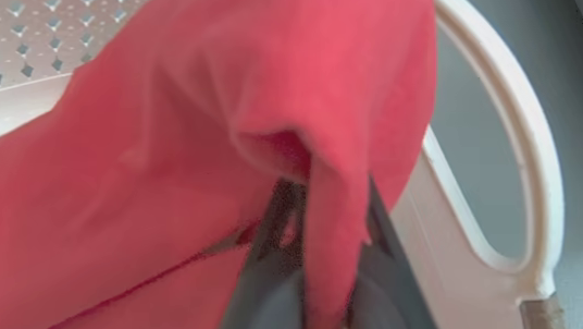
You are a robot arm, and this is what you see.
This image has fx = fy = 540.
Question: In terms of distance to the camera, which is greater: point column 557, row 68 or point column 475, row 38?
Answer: Point column 557, row 68

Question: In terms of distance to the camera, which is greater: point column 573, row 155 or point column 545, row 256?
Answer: Point column 573, row 155

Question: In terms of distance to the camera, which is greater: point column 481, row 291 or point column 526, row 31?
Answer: Point column 526, row 31

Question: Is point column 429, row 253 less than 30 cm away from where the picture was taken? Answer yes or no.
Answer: Yes

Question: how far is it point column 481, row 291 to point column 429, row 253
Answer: 2.2 cm

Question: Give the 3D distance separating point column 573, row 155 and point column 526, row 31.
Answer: 10.3 cm

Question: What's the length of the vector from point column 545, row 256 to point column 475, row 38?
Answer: 6.4 cm

